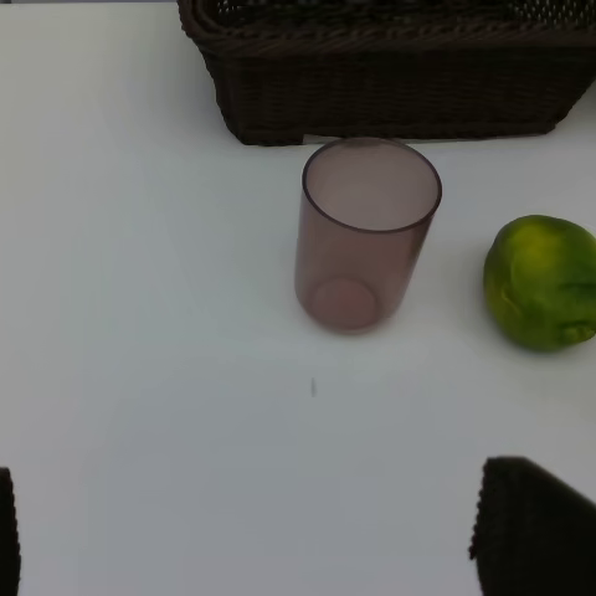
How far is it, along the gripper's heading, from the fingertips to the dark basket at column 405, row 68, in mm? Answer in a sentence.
Counting only the direction the gripper points, the dark basket at column 405, row 68 is ahead of the jaw tips by 384 millimeters.
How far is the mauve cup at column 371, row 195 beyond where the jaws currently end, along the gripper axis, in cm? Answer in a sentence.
Along where the gripper points, the separation between its tips and the mauve cup at column 371, row 195 is 28.2 centimeters.
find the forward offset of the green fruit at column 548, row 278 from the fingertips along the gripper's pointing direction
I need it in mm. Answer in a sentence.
The green fruit at column 548, row 278 lies ahead of the gripper tips, along the gripper axis, by 269 millimeters.
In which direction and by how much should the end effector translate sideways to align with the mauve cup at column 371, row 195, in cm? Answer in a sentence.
With respect to the gripper tips, the lateral displacement of the mauve cup at column 371, row 195 is 7.5 centimeters to the right.
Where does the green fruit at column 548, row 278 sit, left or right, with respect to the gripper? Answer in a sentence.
Aligning the TCP with the green fruit at column 548, row 278 requires a shift to the right.
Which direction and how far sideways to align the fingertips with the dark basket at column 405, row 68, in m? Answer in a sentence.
For the fingers to line up with the dark basket at column 405, row 68, the hand should shift 0.110 meters to the right.
